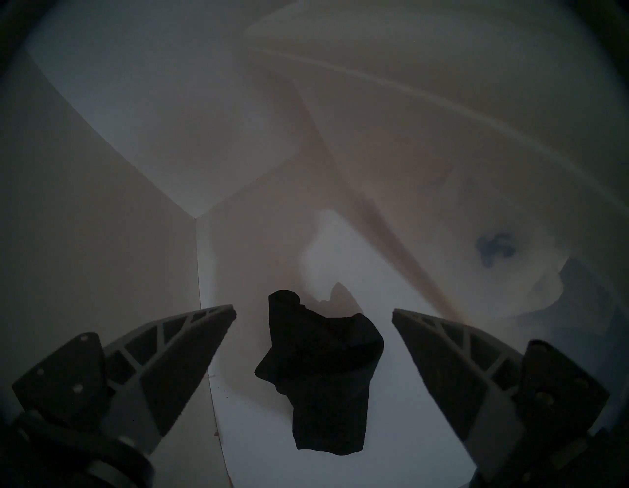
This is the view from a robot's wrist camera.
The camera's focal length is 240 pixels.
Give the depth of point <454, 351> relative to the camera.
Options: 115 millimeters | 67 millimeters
67 millimeters
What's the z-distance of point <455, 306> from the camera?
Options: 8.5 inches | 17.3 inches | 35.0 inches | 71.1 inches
8.5 inches
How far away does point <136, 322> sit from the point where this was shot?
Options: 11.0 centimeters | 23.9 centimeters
23.9 centimeters
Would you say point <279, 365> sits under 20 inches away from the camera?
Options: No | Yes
Yes
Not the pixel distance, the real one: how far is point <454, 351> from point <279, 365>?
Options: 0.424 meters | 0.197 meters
0.197 meters
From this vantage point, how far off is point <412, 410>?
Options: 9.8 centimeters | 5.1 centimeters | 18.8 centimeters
18.8 centimeters
